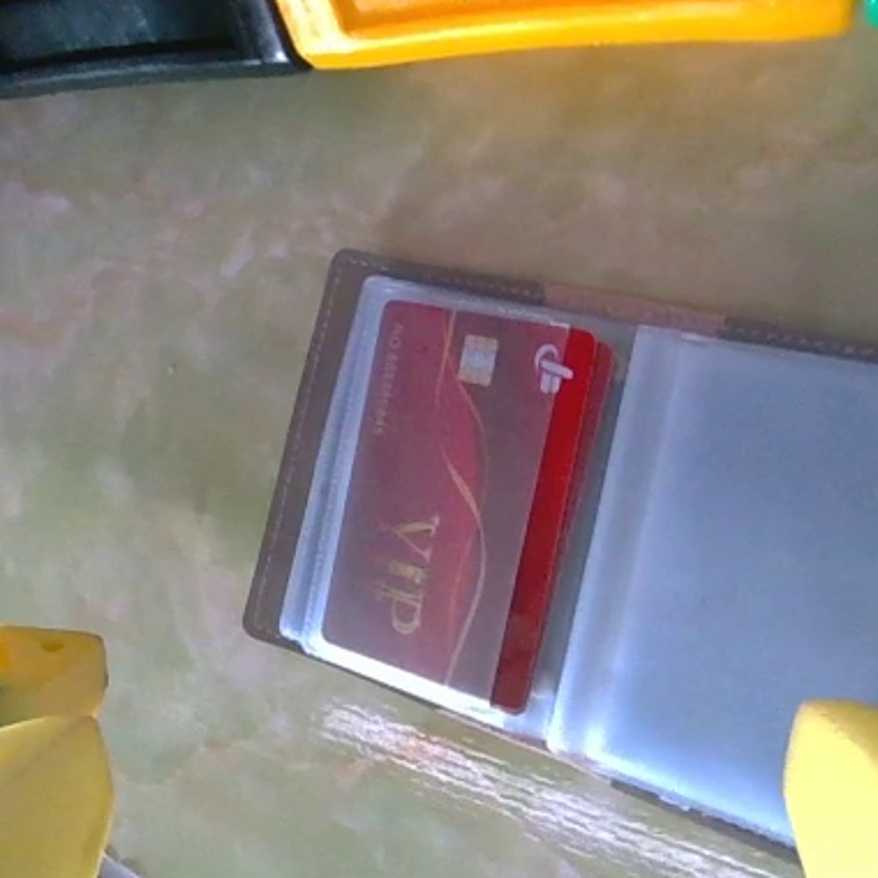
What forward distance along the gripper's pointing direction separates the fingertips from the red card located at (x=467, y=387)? I'd say 4.8 inches.
